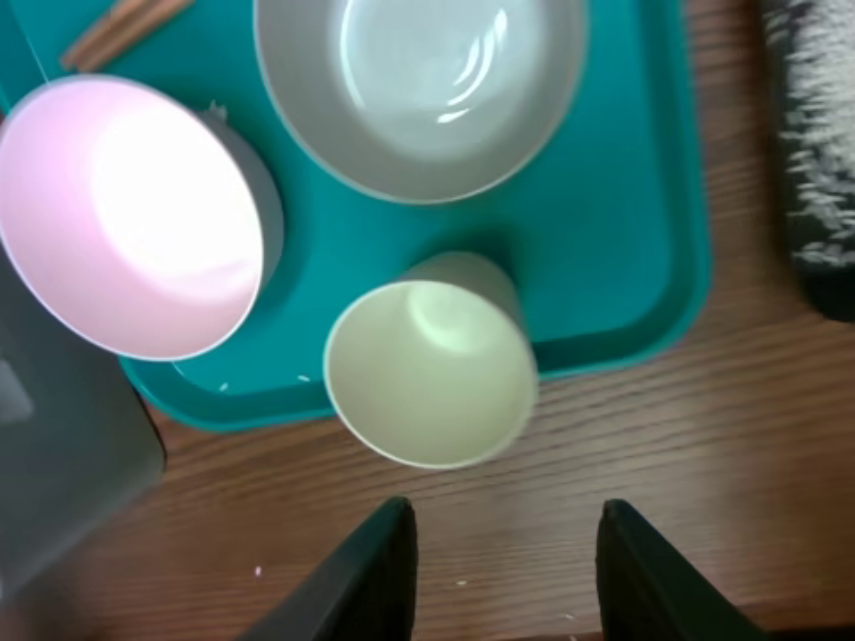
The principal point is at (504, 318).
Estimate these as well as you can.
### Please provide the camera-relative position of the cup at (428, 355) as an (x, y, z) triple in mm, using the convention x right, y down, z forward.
(-32, 16, 247)

